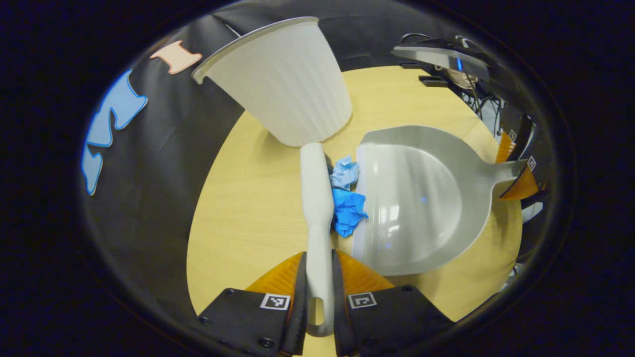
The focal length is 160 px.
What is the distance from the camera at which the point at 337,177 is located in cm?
18.5

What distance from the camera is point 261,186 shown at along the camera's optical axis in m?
0.268

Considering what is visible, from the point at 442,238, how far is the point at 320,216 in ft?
0.481

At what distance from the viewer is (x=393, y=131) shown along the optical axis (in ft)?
0.618

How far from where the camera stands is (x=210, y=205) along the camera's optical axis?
298 millimetres

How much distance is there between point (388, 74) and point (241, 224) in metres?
0.518

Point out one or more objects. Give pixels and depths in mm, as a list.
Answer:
- broom (317, 198): 151 mm
- white garbage bin (281, 79): 140 mm

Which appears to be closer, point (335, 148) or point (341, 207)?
point (341, 207)

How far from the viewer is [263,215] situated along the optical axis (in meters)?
0.238

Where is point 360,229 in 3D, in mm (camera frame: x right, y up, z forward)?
(48, -59, 165)

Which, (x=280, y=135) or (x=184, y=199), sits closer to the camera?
(x=280, y=135)

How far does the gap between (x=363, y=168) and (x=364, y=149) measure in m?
0.036

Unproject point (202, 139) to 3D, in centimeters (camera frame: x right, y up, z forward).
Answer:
(-36.3, 15.4, 38.4)

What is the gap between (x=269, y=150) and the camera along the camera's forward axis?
30.7 cm

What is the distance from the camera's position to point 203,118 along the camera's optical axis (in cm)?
37.2

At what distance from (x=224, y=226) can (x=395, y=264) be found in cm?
28.8

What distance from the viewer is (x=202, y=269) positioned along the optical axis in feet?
0.731

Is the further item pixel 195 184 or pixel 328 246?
pixel 195 184
